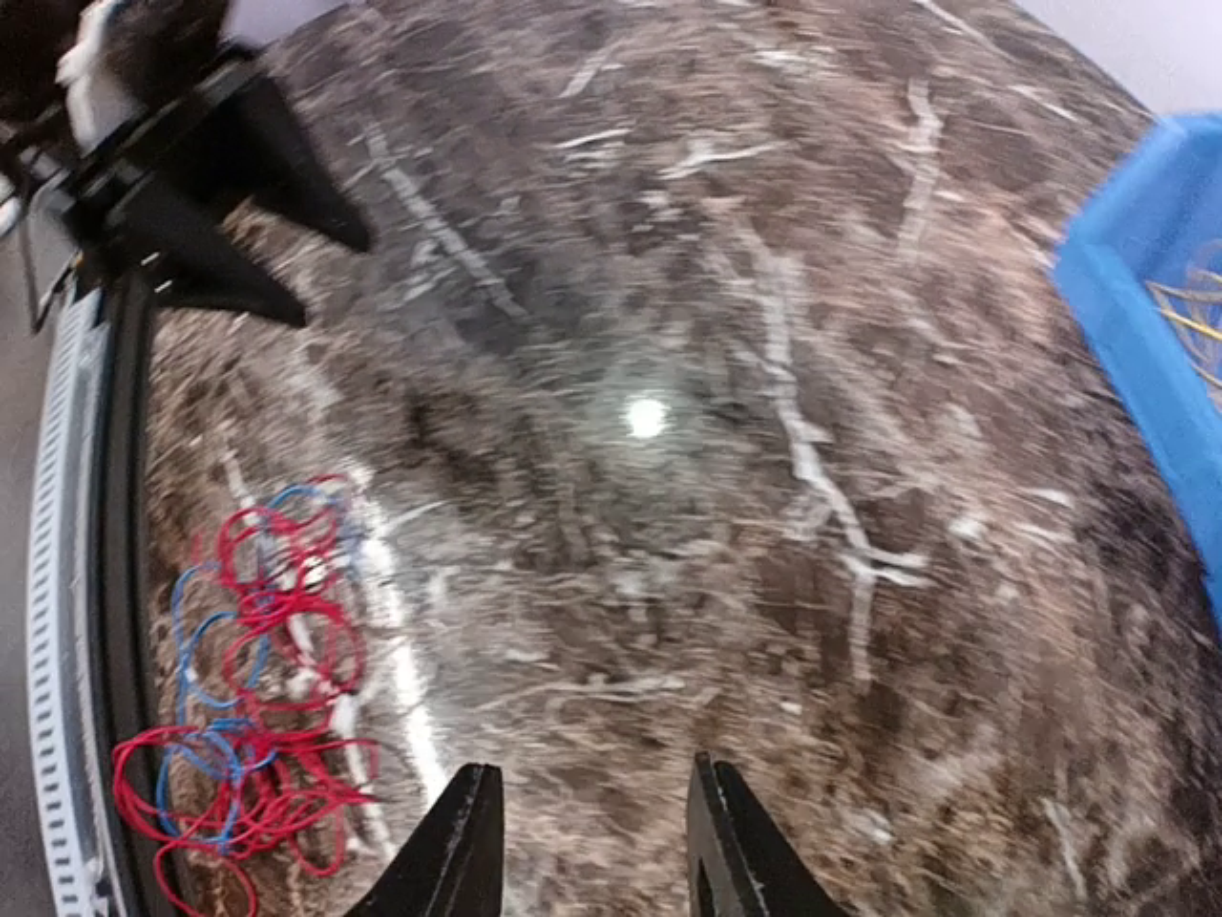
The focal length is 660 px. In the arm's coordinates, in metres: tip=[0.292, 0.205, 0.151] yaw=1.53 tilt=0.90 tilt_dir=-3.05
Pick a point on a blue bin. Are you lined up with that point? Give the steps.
Blue bin: at (1142, 228)
Going straight down, the gripper lands at: (660, 768)
Error right in the image ≈ 0.227 m
Error up in the image ≈ 0.181 m
Image right, in the arm's axes = (cos(yaw), sin(yaw)) = (cos(1.53), sin(1.53)) = (0.041, 0.999)
Image up, in the arm's axes = (-sin(yaw), cos(yaw)) = (-0.999, 0.041)
Move = error right × image right + error up × image up = 0.227 × (0.041, 0.999) + 0.181 × (-0.999, 0.041) = (-0.172, 0.234) m
Goal = tip + move = (0.292, 0.205) + (-0.172, 0.234) = (0.120, 0.439) m
Distance to move = √((-0.172)² + 0.234²) = 0.290 m
Lined up (within 0.02 m)? 0.290 ≥ 0.02, so no
